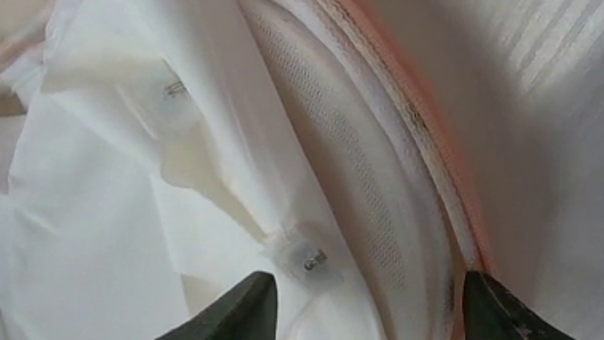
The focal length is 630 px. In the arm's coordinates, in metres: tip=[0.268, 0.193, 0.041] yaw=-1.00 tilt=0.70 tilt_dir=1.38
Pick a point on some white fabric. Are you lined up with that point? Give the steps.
White fabric: at (62, 230)
Where the gripper would land if lowered vertically: (385, 270)
Gap right in the picture ~ -0.112 m
Gap up in the picture ~ -0.012 m (measured in the arm's xy plane; from this camera angle, the point appears above the landing spot)
Picture right, in the arm's axes = (cos(yaw), sin(yaw)) = (cos(-1.00), sin(-1.00)) = (0.540, -0.841)
Picture up, in the arm's axes = (-sin(yaw), cos(yaw)) = (0.841, 0.540)
Move = gap right * picture right + gap up * picture up = -0.112 * (0.540, -0.841) + (-0.012) * (0.841, 0.540) = (-0.071, 0.088) m
Target = tip + move = (0.268, 0.193) + (-0.071, 0.088) = (0.197, 0.281) m
Distance to move = sqrt((-0.071)**2 + 0.088**2) = 0.113 m
Lined up (within 0.02 m)? 0.113 >= 0.02, so no
